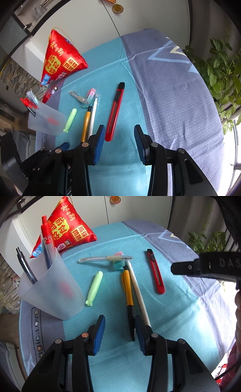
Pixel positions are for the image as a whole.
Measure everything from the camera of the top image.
Taking depth into account, what's the distance between the cloth at (x=173, y=98) and the spot at pixel (x=114, y=31)? Report lengths in centimeters. Format: JSON
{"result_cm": 53.5}

Compute the depth of the cloth at (x=173, y=98) in camera coordinates. Report lengths in centimeters. Format: JSON
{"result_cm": 14.8}

If I'm looking through this camera, how far away is the spot at pixel (x=96, y=69)? Report lengths in centimeters. Format: JSON
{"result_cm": 25.6}

Now determine: the spot at pixel (x=58, y=91) or the spot at pixel (x=93, y=26), which is farther from the camera? Format: JSON
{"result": "spot at pixel (x=93, y=26)"}

The spot at pixel (x=114, y=31) and the spot at pixel (x=150, y=40): which of them is farther from the lens? Format: JSON
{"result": "spot at pixel (x=114, y=31)"}

